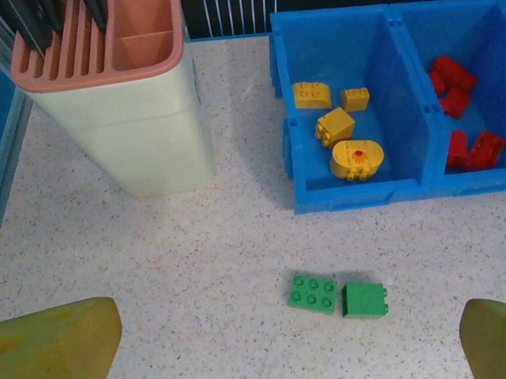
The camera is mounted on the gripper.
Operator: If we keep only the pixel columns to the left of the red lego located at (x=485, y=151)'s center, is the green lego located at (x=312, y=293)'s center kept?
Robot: Yes
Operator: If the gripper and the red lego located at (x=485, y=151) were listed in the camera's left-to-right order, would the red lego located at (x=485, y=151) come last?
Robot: Yes
